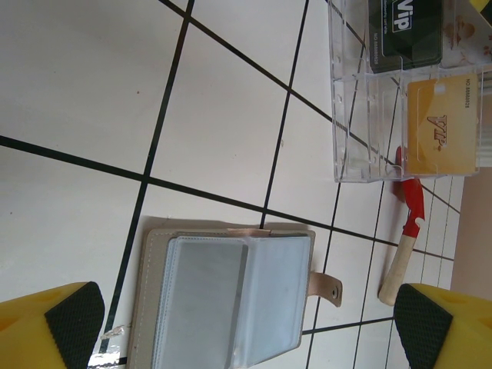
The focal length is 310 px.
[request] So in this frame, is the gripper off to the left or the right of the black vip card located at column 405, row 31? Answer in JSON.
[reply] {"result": "left"}
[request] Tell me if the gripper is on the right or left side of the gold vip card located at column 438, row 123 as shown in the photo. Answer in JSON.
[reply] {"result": "left"}
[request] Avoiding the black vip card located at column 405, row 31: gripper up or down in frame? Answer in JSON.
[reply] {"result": "down"}
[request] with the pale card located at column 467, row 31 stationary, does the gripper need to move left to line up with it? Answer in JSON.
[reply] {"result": false}
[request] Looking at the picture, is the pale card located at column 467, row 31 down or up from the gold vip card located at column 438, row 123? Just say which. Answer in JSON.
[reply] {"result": "up"}
